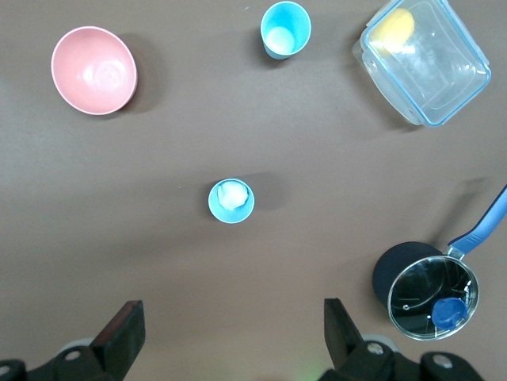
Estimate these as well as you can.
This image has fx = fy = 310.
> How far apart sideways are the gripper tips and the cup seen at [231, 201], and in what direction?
Roughly 3.0 cm to the left for the cup seen at [231, 201].
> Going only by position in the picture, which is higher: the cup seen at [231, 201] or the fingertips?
The cup seen at [231, 201] is higher in the picture.
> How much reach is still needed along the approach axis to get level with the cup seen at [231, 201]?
Looks like 42.2 cm.
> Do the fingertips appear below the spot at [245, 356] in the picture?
No.
